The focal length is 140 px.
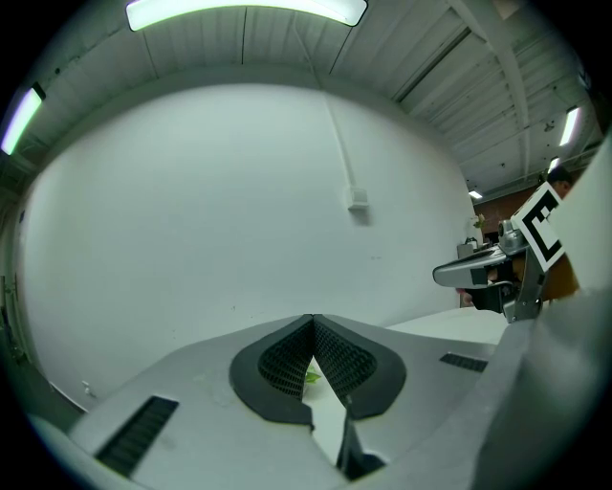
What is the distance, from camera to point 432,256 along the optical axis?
720 mm

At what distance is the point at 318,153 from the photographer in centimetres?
57.9

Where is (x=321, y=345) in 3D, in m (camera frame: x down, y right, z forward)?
(0.072, 0.010, 0.090)

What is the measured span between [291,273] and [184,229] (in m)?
0.40

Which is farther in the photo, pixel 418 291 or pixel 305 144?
pixel 418 291

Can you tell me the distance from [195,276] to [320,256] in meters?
0.44

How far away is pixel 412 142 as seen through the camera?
860mm

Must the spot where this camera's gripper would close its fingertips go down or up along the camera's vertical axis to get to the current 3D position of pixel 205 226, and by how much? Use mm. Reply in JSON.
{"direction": "up", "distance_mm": 117}

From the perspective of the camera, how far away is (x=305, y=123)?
1.914 ft

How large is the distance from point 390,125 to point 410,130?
315mm

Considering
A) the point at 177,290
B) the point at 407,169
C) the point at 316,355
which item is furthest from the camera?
the point at 407,169

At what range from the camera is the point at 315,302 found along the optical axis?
1.618ft

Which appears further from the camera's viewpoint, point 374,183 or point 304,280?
point 374,183

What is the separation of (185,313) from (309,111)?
3.447 ft

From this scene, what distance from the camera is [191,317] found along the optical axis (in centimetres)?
37.3

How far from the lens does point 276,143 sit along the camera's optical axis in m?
0.53

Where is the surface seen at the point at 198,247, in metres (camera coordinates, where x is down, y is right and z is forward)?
(0.007, -0.360, 0.410)

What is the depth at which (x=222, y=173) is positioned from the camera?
0.46 metres

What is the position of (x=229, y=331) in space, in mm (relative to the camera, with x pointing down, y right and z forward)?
(286, -256, 402)

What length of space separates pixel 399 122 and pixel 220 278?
1.59 m

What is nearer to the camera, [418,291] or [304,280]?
[304,280]

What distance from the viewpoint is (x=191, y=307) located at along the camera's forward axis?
1.242 feet

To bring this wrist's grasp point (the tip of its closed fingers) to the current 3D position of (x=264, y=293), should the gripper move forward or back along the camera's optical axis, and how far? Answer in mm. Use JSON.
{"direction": "forward", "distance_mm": 343}

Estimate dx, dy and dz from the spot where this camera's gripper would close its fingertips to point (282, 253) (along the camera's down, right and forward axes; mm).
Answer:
(-26, -93, 376)

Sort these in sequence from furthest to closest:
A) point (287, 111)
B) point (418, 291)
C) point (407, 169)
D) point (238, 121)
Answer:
1. point (407, 169)
2. point (418, 291)
3. point (287, 111)
4. point (238, 121)

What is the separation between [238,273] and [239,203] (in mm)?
239

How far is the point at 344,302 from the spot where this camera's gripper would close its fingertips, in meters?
0.47
